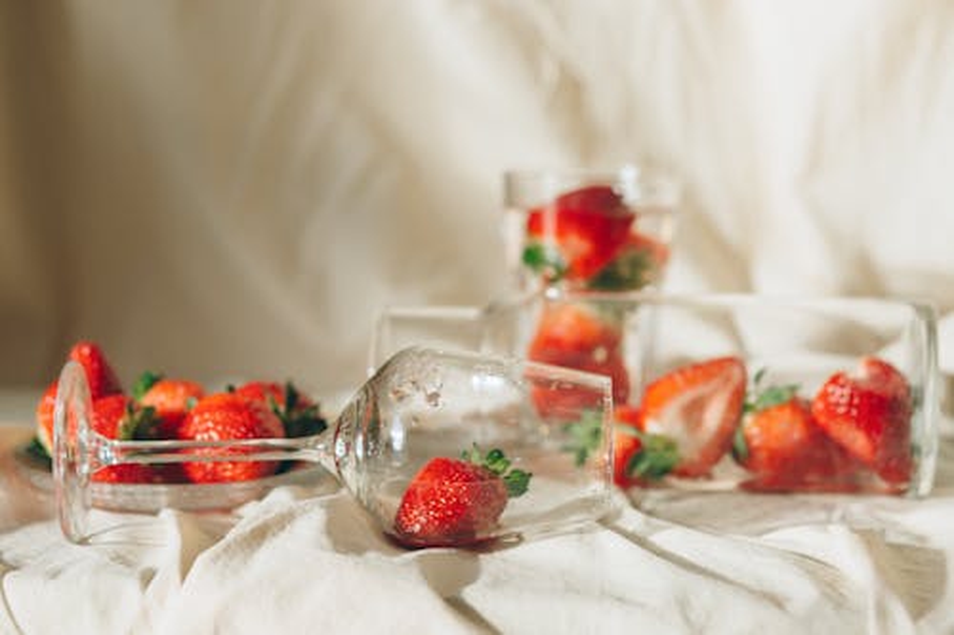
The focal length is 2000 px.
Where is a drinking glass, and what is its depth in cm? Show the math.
Location: (745, 407)
Opposite edges: (382, 315), (935, 418)
Apparent size = √((935 − 382)² + (418 − 315)²) = 563 px
Physical size ≈ 21.9 cm
Distance from the camera = focal length × physical size ÷ apparent size = 2000 × 21.9 ÷ 563 = 77.8 cm
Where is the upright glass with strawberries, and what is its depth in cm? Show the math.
Location: (588, 227)
Opposite edges: (504, 229), (672, 225)
Apparent size = √((672 − 504)² + (229 − 225)²) = 168 px
Physical size ≈ 7.3 cm
Distance from the camera = focal length × physical size ÷ apparent size = 2000 × 7.3 ÷ 168 = 86.9 cm
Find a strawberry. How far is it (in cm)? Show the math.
Location: (458, 500)
Opposite edges: (395, 532), (519, 470)
Apparent size = √((519 − 395)² + (532 − 470)²) = 139 px
Physical size ≈ 4.7 cm
Distance from the camera = focal length × physical size ÷ apparent size = 2000 × 4.7 ÷ 139 = 67.6 cm
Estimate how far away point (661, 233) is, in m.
0.885
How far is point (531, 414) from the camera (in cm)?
73.4
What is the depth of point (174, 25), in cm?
99.2
